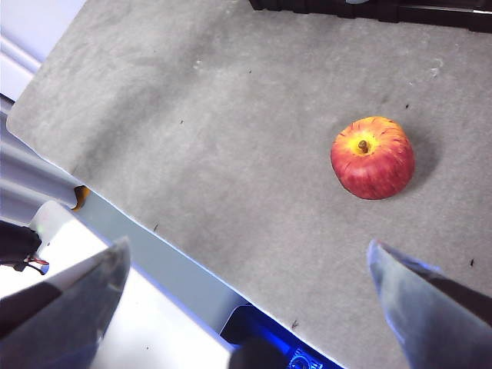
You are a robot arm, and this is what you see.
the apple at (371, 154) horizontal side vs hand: Right
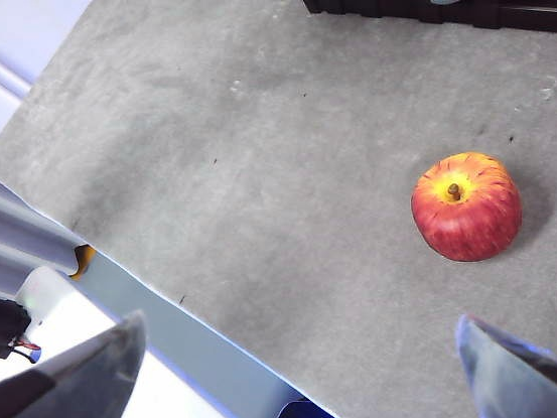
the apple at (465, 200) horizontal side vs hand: Right
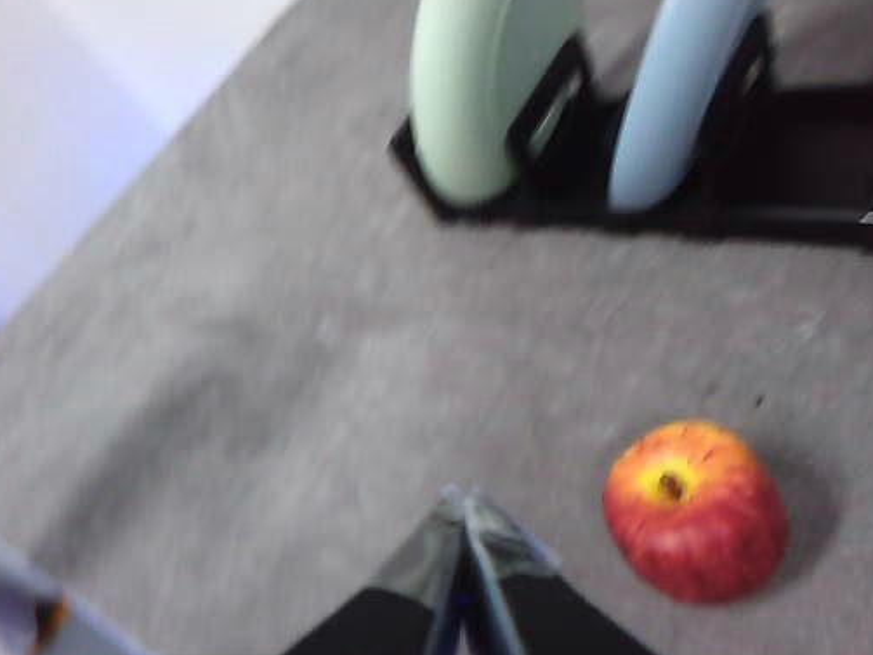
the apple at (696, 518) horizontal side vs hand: Right
